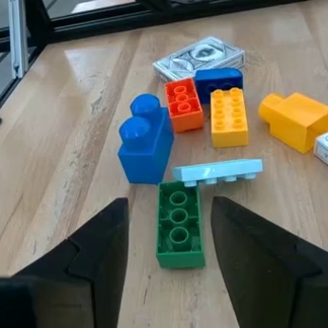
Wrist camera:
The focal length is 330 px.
Seen from the camera, the green brick at (178, 224) lies at a depth of 0.232 m.
The gripper, to aim squarely at the green brick at (178, 224), must move in the image down.
Compared with the jaws, the green brick at (178, 224) is off to the right.
